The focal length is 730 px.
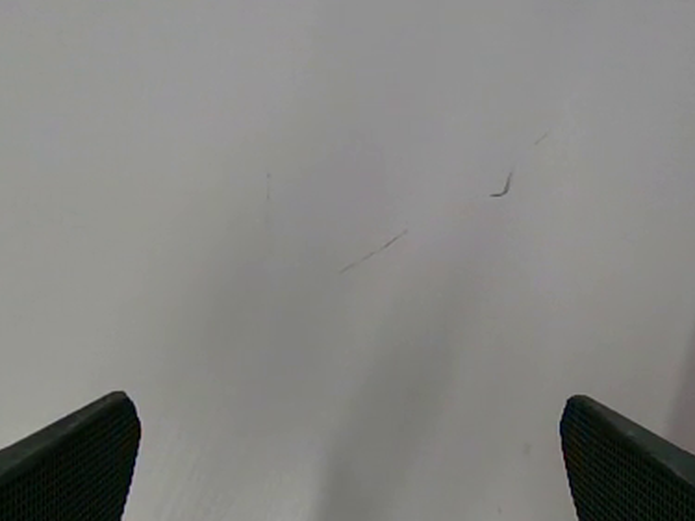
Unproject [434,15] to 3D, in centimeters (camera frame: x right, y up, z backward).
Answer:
(4.3, 12.1, -36.9)

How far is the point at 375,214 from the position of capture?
0.338 meters

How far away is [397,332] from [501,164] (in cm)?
9.3

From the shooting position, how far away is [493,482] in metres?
0.294

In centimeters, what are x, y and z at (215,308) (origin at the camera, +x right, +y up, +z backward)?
(-6.0, -2.2, -33.1)

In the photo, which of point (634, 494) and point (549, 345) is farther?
point (549, 345)

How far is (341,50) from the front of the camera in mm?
367

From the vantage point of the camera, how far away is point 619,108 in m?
0.342

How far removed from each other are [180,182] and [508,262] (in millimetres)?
159

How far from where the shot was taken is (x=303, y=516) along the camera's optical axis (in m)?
0.297

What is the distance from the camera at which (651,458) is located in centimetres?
10.4

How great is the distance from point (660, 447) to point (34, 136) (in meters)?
0.344

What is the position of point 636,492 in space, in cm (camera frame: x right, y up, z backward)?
(4.4, -3.5, -10.8)

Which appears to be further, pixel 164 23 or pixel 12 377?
pixel 164 23

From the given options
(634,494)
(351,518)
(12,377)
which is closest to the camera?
(634,494)

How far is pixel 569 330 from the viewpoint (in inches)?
12.24

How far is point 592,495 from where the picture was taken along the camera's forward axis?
0.421ft

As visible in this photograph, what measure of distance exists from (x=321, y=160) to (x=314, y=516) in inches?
6.40

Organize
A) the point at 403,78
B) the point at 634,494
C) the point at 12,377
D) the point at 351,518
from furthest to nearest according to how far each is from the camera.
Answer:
the point at 403,78, the point at 12,377, the point at 351,518, the point at 634,494

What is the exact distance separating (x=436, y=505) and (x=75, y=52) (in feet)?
0.943

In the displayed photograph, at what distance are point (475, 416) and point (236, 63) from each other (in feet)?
0.683

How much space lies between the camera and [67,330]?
0.335 m
